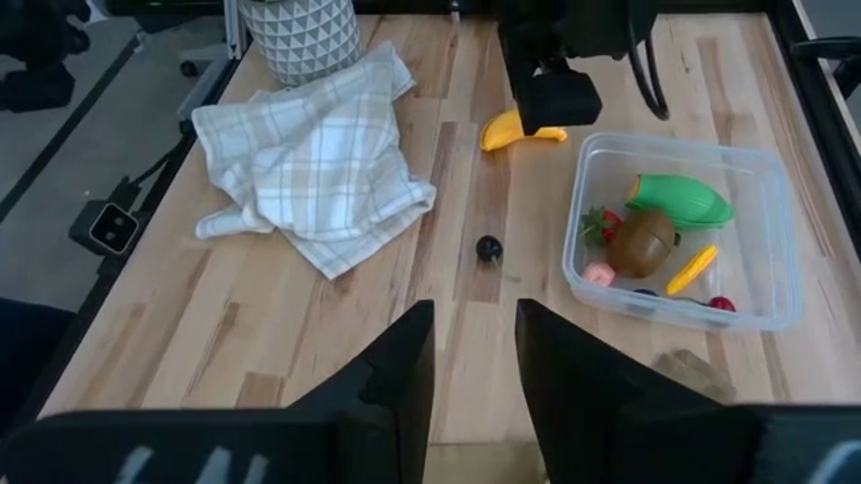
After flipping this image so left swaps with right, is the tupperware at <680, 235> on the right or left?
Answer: Left
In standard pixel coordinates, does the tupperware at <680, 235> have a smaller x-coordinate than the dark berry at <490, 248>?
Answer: No
